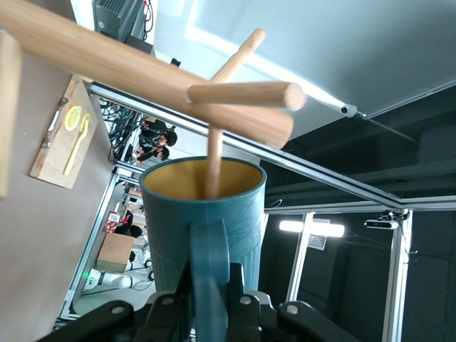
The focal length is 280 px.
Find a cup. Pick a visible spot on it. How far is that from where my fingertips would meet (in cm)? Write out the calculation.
Where the fingertips would meet: pixel (212, 278), depth ≈ 16.4 cm
Cup: pixel (176, 206), depth ≈ 14.6 cm
Ahead = object depth - fingertip depth = 14.6 - 16.4 = -1.8 cm
Right of the fingertips ≈ -1.8 cm
Down from the fingertips ≈ -4.5 cm
Total distance = √(ahead² + right² + down²) = √((-1.8)² + (-1.8)² + (-4.5)²) = 5.2 cm
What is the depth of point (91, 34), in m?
0.141
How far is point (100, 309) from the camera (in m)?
0.109
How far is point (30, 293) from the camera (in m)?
0.872
